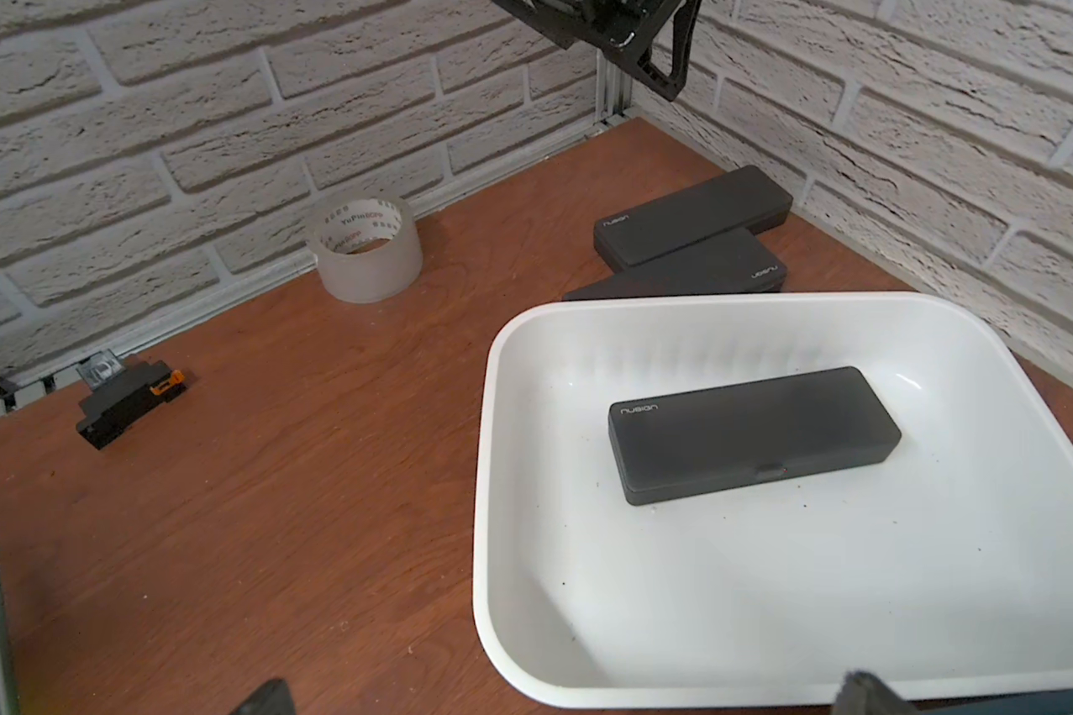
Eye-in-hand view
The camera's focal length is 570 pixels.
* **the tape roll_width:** 0.089 m
